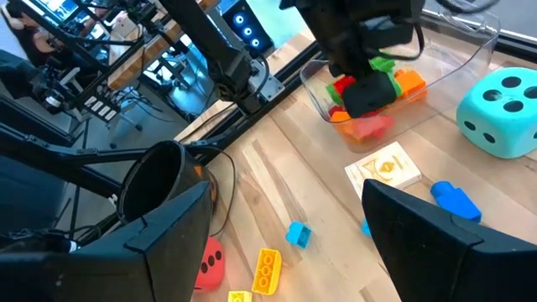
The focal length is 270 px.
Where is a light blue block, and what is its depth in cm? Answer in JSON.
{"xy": [497, 110], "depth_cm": 31.2}
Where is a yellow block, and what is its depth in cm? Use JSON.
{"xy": [269, 261], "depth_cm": 43.5}
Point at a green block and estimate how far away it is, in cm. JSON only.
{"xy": [331, 89], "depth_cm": 51.7}
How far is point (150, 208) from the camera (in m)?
0.575
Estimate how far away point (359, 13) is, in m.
0.281
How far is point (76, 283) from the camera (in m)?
0.039
